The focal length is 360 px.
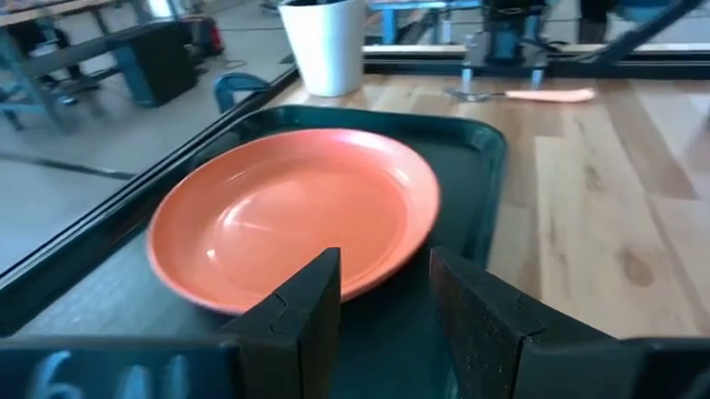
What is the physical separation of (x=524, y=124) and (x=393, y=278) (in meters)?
0.304

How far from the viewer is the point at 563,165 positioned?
37.8cm

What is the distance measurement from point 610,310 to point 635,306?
1.7 cm

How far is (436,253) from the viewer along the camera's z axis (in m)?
0.103

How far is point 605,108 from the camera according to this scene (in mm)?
473

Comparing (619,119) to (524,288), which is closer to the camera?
(524,288)

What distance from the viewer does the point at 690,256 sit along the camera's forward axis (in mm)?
268

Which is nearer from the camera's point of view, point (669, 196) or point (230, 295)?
point (230, 295)

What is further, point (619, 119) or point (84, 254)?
point (619, 119)

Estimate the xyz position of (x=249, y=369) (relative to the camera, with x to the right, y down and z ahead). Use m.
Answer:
(-0.011, 0.017, 0.036)

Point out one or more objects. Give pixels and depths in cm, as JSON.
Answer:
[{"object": "plate", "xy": [294, 211], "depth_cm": 35.4}]

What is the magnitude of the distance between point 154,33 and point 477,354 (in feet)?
13.344

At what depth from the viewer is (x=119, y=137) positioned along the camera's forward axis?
295.2cm

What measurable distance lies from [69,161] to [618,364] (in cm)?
346.0

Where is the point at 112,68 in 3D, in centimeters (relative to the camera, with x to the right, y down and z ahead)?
(-252.5, -139.6, 366.8)

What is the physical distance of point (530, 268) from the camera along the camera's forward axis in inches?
10.79

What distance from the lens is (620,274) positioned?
10.31 inches

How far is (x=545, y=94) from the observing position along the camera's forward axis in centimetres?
50.7
